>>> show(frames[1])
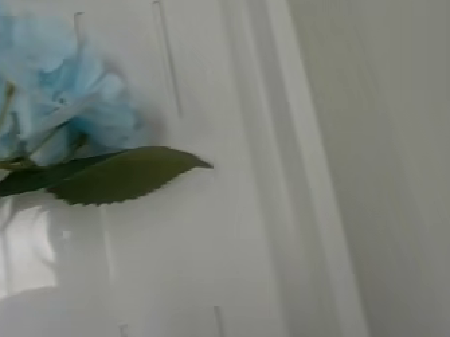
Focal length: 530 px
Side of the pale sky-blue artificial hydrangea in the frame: left.
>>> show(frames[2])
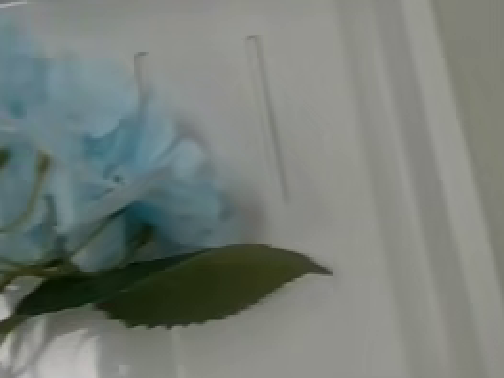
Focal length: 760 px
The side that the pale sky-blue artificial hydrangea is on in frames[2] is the left.
